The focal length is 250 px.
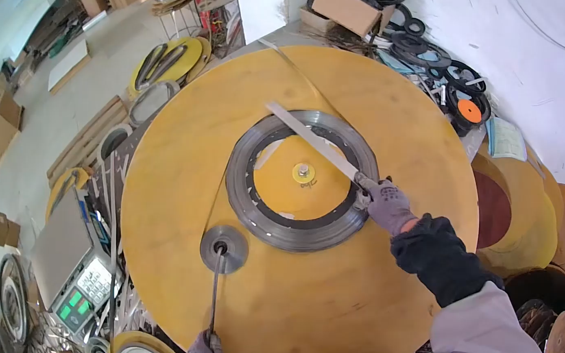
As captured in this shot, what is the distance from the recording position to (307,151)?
0.59 m

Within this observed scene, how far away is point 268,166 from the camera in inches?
23.15

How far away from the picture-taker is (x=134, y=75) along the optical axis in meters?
1.89

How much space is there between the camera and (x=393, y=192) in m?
0.44

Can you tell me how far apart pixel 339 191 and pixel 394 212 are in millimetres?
156

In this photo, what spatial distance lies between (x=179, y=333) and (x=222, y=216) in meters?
0.30

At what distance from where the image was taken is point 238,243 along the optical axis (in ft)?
1.68

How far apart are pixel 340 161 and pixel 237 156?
24.3 centimetres

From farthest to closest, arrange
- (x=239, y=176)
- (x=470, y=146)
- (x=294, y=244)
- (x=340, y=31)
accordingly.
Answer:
(x=340, y=31)
(x=470, y=146)
(x=239, y=176)
(x=294, y=244)

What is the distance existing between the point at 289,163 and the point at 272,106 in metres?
0.18

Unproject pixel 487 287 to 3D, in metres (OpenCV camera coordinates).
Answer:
(0.287, 0.155, 0.239)

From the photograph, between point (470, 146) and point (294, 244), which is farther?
point (470, 146)

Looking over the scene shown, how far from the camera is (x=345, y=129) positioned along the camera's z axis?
607 millimetres

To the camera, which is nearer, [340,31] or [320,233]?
[320,233]

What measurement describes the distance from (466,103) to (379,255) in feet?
1.84

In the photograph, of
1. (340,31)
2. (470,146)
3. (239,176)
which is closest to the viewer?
(239,176)

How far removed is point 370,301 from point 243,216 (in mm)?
328

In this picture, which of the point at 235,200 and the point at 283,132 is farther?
the point at 283,132

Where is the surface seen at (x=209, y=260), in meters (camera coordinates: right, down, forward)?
(-0.162, 0.179, 0.509)

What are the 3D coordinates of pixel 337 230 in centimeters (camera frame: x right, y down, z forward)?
(11.8, 11.6, 52.3)

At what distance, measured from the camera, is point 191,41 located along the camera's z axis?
1970mm

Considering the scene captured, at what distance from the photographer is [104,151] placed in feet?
4.47

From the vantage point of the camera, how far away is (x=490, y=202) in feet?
2.89
